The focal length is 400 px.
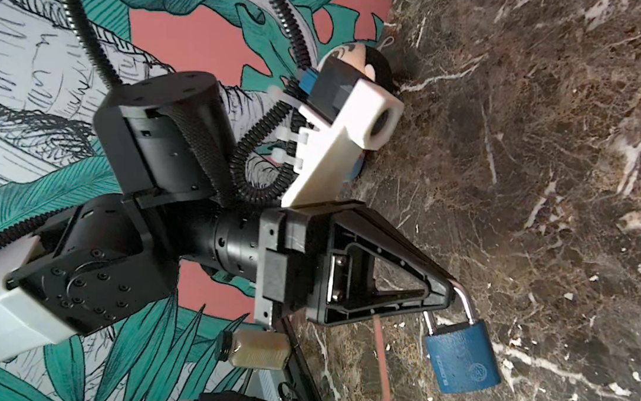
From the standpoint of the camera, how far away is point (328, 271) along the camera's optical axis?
23.6cm

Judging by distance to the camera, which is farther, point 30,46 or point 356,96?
point 30,46

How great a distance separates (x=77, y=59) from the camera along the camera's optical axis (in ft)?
1.981

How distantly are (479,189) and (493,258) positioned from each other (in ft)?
0.217

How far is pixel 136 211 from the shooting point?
270 millimetres

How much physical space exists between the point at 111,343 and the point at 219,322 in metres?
0.165

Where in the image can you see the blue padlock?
(464, 357)

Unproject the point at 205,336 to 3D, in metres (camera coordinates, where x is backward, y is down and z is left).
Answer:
(-0.762, 0.236, 0.202)

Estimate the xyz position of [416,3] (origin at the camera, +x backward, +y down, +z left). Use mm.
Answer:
(-558, -254, -137)

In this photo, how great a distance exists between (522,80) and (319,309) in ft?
0.835

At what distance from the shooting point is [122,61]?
2.022 ft

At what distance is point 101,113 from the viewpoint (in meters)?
0.251

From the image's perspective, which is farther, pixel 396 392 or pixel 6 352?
pixel 396 392

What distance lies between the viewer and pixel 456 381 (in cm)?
17.7

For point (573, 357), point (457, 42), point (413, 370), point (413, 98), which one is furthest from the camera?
point (413, 98)

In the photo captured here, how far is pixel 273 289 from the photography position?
22.6cm

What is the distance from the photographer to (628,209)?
0.216 metres

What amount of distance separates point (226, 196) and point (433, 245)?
0.209 m

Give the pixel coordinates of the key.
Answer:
[385,379]
